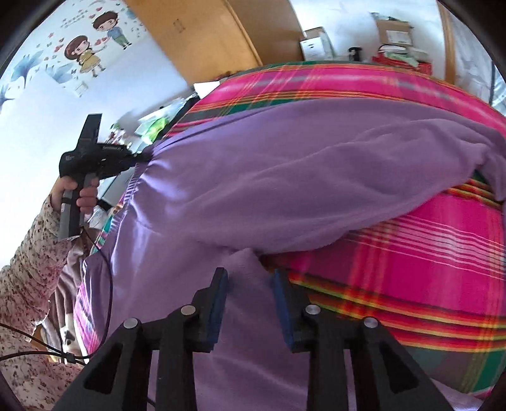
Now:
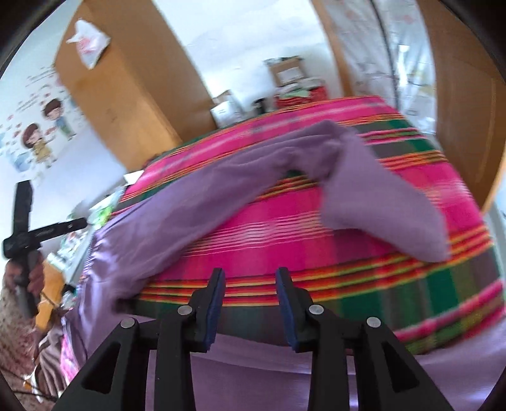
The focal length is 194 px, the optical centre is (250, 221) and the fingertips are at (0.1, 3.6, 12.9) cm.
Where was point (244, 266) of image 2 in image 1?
[441, 291]
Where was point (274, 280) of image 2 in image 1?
[464, 321]
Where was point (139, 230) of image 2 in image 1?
[233, 156]
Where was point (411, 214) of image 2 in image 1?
out of view
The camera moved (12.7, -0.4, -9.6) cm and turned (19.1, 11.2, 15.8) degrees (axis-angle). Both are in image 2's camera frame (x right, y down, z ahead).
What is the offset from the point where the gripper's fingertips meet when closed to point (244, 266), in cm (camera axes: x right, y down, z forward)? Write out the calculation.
Match in image 1: (441, 291)
Lens distortion: too large to triangulate
Depth by eye ≈ 17.9 cm
Right of the camera = (x − centre x) × depth / focal length = (244 − 250) × 17.9 / 194 = -0.6 cm
Down from the camera = (y − centre y) × depth / focal length = (266 − 221) × 17.9 / 194 = 4.2 cm
From the fingertips = (right, down, depth) − fingertips = (-0.6, 4.2, 17.9) − (0.1, 3.6, 12.9) = (-0.7, 0.6, 5.0) cm
Between the fingers? no
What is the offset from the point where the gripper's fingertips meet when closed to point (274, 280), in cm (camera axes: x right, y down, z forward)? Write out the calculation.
Match in image 1: (464, 321)
Lens distortion: too large to triangulate
Depth by eye ≈ 15.7 cm
Right of the camera ≈ 2.0 cm
Down from the camera ≈ 5.0 cm
From the fingertips = (right, down, depth) − fingertips = (2.0, 5.0, 15.7) − (0.1, 3.6, 12.9) = (1.9, 1.4, 2.8) cm
Between the fingers? no
